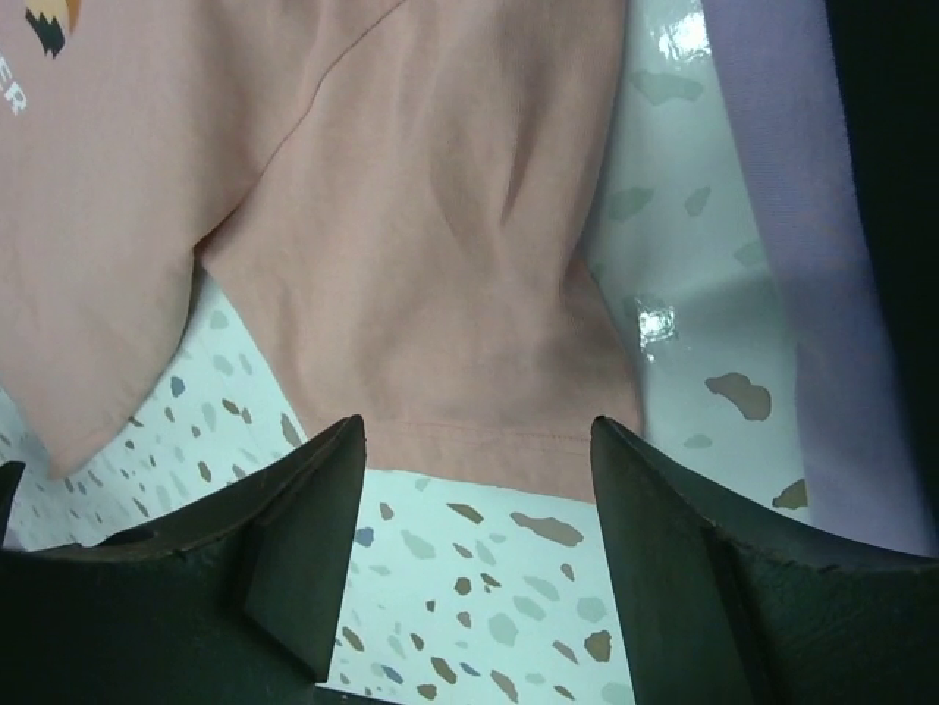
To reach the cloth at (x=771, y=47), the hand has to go right.
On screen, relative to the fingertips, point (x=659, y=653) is lower.
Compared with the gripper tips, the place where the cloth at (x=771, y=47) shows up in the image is higher.
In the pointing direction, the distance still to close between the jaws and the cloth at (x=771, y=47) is 4 cm.
